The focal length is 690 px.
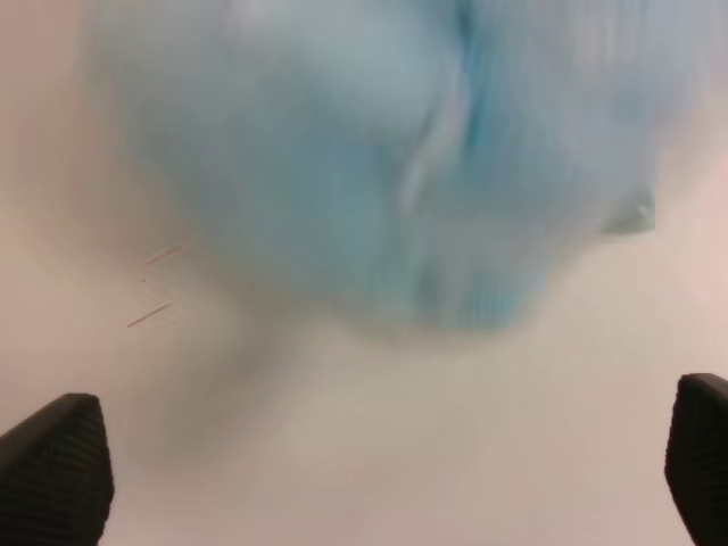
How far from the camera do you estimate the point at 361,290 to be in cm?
23.3

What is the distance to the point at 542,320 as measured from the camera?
0.773 ft

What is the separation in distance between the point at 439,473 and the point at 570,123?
126 millimetres

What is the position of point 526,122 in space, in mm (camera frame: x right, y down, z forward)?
(53, -51, 232)

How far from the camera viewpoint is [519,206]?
0.765 feet

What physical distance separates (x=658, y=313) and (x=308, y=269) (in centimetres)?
11.9

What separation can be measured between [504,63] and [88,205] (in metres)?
0.144

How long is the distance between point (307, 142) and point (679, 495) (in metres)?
0.156

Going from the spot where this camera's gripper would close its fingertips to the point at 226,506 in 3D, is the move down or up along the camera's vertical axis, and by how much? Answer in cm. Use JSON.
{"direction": "down", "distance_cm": 5.0}

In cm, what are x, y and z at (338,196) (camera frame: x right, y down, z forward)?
(-1.0, -2.6, 23.1)

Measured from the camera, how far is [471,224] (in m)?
0.233

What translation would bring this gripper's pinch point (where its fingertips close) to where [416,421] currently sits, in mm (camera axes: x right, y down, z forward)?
(13, 22, 116)

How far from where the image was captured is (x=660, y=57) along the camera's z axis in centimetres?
23.2

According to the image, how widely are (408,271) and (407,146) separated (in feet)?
0.137

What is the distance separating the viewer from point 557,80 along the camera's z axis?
23.1 centimetres

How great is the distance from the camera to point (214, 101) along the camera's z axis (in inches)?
8.99

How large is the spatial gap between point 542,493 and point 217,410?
0.373 feet

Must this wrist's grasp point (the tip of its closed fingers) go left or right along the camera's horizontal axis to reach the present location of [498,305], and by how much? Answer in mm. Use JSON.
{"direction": "right", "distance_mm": 41}

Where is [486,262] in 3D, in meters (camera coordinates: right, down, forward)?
(0.040, -0.004, 0.234)

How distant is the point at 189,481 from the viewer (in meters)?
0.234

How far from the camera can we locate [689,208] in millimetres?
235

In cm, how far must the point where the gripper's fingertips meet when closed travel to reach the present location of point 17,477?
5.7
